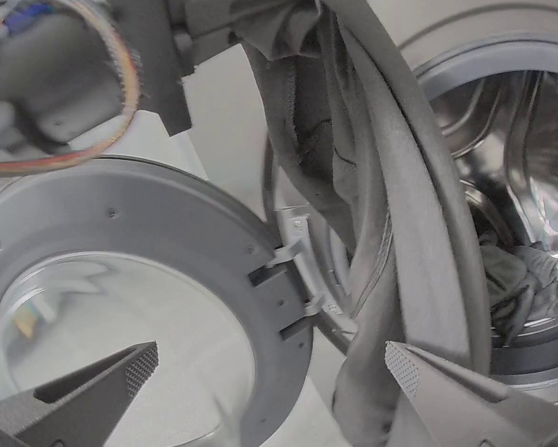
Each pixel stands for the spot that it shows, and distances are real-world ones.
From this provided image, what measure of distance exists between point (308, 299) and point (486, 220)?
14.58 inches

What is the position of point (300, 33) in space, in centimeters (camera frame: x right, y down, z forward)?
(0.9, -7.6, 8.3)

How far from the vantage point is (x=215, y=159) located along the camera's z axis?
0.920 feet

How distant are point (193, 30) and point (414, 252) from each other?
11.7cm

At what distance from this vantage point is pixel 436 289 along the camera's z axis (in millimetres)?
87

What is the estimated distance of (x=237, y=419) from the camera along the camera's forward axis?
256 mm

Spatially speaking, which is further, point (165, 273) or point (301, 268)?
point (301, 268)

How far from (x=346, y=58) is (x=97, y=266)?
0.233 m

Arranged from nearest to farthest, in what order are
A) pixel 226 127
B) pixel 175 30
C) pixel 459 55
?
1. pixel 175 30
2. pixel 459 55
3. pixel 226 127

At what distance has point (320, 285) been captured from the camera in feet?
0.924

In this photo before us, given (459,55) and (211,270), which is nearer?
(459,55)

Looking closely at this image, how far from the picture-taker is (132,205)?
0.185 m

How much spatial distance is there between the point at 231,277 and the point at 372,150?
0.172 m

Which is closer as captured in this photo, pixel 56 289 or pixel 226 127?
pixel 56 289

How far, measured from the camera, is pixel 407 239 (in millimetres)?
92

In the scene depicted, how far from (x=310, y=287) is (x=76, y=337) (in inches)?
10.11

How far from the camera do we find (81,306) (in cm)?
18.0

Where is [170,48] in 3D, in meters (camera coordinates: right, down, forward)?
(-0.036, -0.060, 0.068)

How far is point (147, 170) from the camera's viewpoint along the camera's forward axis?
19.5 cm

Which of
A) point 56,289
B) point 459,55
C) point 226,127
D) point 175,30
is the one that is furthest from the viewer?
point 226,127

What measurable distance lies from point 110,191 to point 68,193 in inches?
1.50

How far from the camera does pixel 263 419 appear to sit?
0.886ft

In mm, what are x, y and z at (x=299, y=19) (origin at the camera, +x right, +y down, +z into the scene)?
(9, -81, 80)
